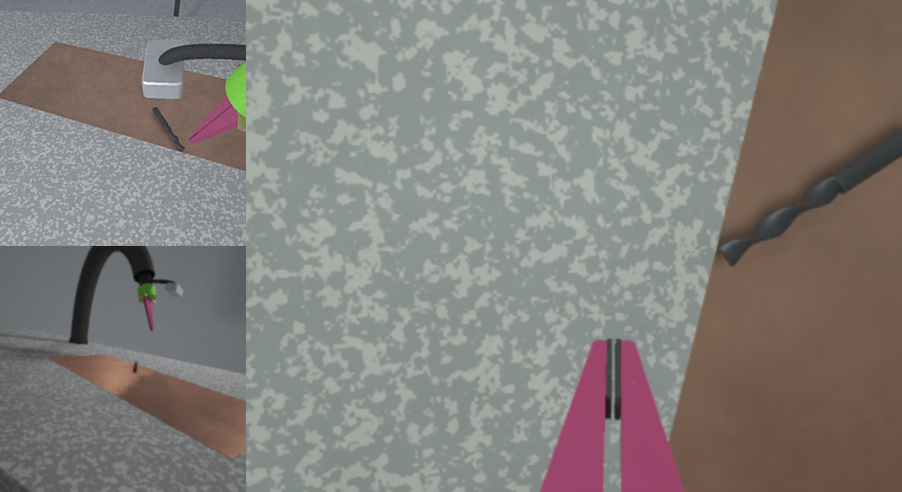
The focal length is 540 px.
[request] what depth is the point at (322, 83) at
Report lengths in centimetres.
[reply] 21.3
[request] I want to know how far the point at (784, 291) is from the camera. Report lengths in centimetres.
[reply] 25.4
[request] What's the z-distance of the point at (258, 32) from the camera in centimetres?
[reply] 20.8
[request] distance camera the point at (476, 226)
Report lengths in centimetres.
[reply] 23.0
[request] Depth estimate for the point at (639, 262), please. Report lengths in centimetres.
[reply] 24.3
